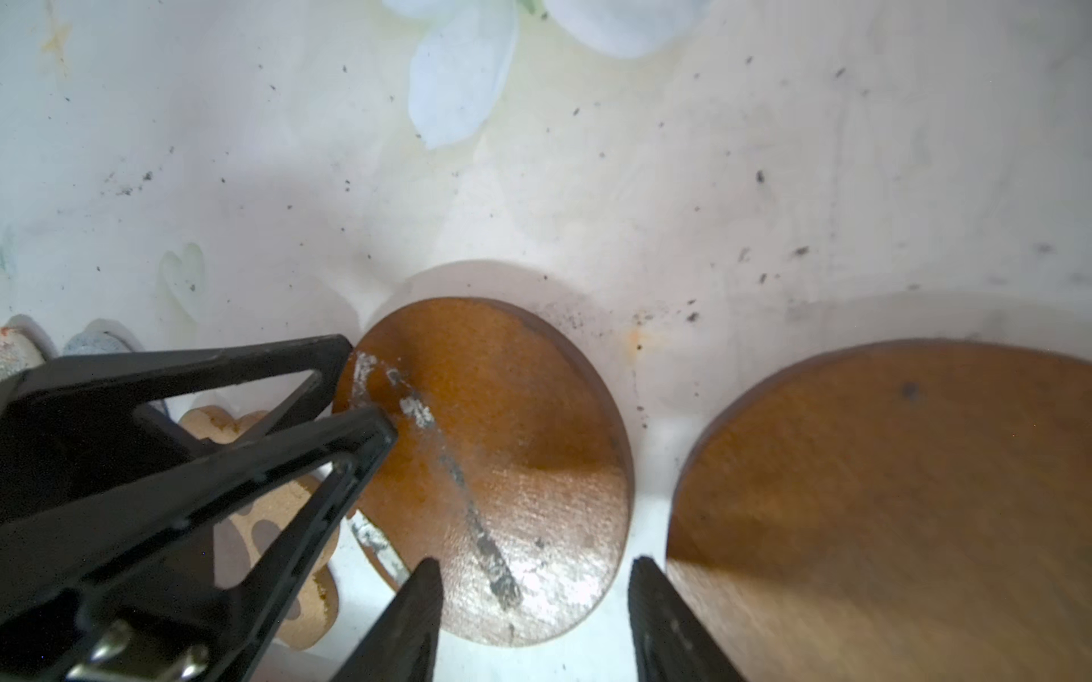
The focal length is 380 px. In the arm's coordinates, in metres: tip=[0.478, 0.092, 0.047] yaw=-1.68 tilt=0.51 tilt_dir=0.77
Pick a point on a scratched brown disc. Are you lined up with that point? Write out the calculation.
Scratched brown disc: at (498, 491)
Spot straight below the gripper: (557, 535)
Gap right in the picture ≈ -0.019 m
Gap up in the picture ≈ 0.010 m
Picture right, in the arm's axes = (cos(yaw), sin(yaw)) = (cos(-1.68), sin(-1.68)) = (-0.109, -0.994)
Picture up, in the arm's axes = (-sin(yaw), cos(yaw)) = (0.994, -0.109)
Move = gap right × picture right + gap up × picture up = -0.019 × (-0.109, -0.994) + 0.010 × (0.994, -0.109) = (0.012, 0.018) m
Goal = tip + move = (0.478, 0.092) + (0.012, 0.018) = (0.490, 0.110) m
Distance to move = √(0.012² + 0.018²) = 0.022 m
Lined up (within 0.02 m)? 0.022 ≥ 0.02, so no
